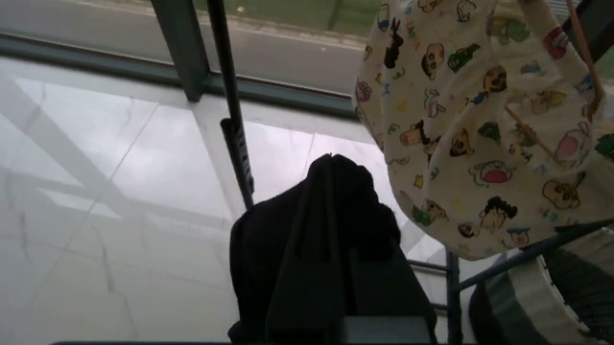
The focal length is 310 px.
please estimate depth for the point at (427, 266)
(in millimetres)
1175 millimetres.
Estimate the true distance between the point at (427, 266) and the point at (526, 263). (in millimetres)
411 millimetres.
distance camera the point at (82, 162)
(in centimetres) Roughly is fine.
130 centimetres.
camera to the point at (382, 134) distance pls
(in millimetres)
588 millimetres.
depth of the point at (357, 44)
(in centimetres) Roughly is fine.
133 centimetres.
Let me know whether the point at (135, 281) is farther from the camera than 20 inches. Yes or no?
Yes.
